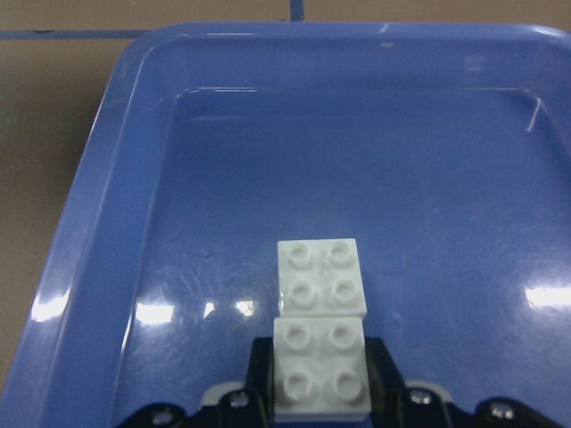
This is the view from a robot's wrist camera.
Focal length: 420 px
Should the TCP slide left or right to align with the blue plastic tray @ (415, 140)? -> right
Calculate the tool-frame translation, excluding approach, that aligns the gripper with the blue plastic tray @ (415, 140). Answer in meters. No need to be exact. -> 0.06 right and 0.09 up
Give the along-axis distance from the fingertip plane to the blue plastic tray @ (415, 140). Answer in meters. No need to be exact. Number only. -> 0.08
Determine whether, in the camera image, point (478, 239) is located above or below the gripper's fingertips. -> Above.
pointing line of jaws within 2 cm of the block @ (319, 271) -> No.
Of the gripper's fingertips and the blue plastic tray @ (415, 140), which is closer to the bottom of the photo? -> The gripper's fingertips.
